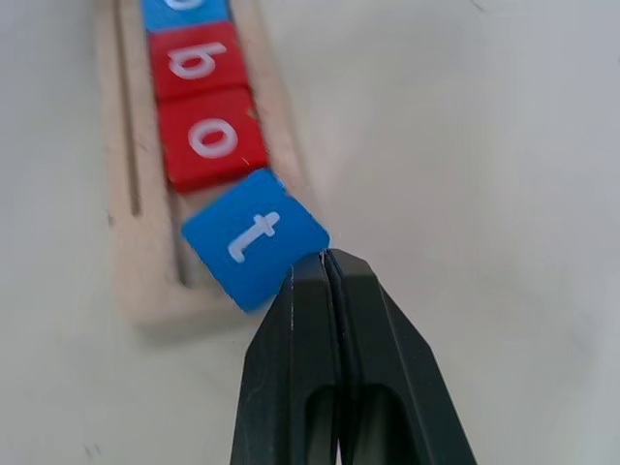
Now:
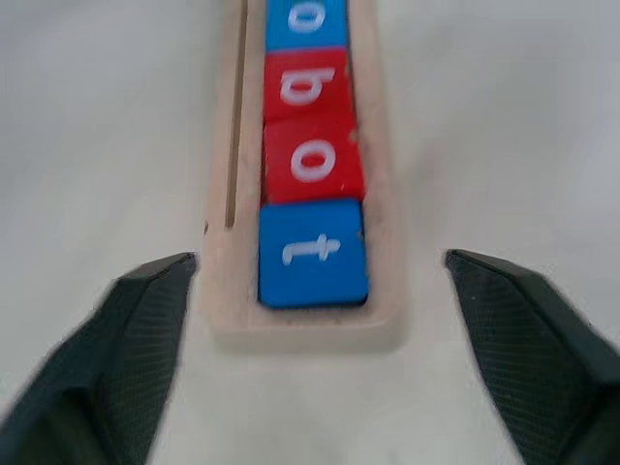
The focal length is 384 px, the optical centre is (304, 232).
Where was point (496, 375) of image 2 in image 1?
on the gripper
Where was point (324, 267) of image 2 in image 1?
moved
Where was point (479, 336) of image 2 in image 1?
on the gripper
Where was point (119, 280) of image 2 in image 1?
on the gripper
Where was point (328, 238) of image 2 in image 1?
moved
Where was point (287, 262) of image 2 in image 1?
moved
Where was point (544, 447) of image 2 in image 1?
on the gripper
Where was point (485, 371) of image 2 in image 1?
on the gripper
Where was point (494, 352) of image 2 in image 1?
on the gripper
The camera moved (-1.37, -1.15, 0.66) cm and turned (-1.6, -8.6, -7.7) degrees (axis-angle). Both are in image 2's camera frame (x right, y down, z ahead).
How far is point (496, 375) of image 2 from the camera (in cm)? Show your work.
In image 1: it moves with the camera, so can't triangulate
Depth ≈ 7.9 cm
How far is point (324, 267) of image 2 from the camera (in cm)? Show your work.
In image 1: it moved, so can't triangulate
Depth ≈ 10.6 cm
